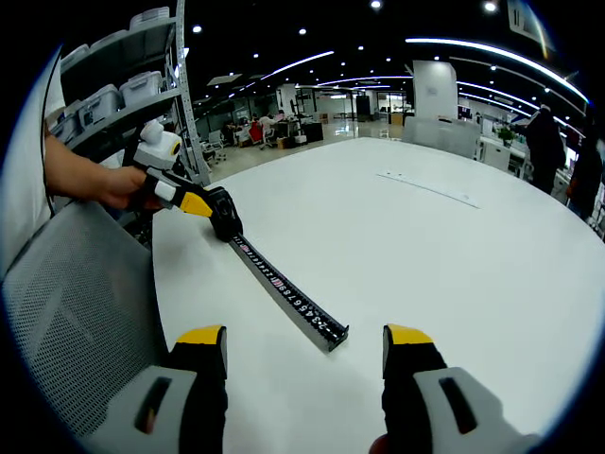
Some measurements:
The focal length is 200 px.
(1) Is it the surface at (311, 401) or the surface at (233, 216) that's closer to the camera? Answer in a sentence.
Solution: That's the surface at (311, 401).
(2) what depth is the surface at (409, 106) at
Use m. Tell me briefly.
Solution: Estimated at 4.7 m.
(3) What depth does the camera see the surface at (300, 239) at, in m? Answer in a sentence.
Solution: That's 0.3 m.
(4) Camera-to-surface at (449, 108) range, in m? Tell me briefly.
Solution: Approximately 3.7 m.
